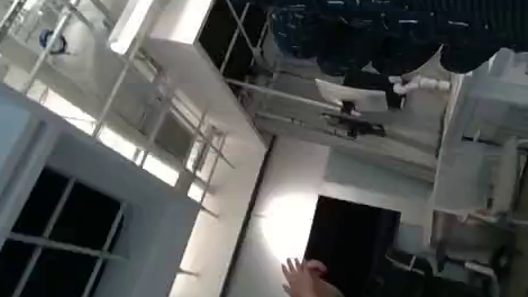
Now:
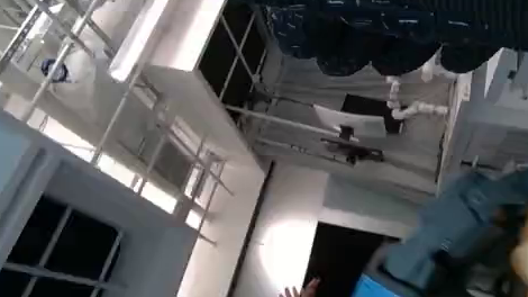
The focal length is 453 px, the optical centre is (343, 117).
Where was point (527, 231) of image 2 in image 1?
moved
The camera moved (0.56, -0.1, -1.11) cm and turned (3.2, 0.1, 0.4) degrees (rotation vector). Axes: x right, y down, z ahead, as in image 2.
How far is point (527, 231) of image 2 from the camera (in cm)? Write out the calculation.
Same point in image 1: it moved, so can't triangulate
Depth by eye ≈ 16.8 cm
